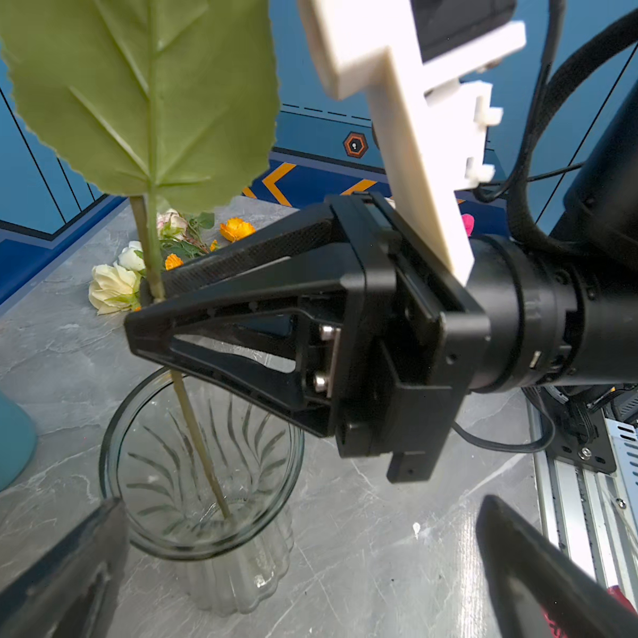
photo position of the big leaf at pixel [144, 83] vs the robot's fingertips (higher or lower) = higher
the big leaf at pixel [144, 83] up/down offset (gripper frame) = 10 centimeters up
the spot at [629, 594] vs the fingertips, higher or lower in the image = lower
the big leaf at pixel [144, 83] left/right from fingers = 4 centimeters to the left
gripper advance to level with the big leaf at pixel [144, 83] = 6 centimeters
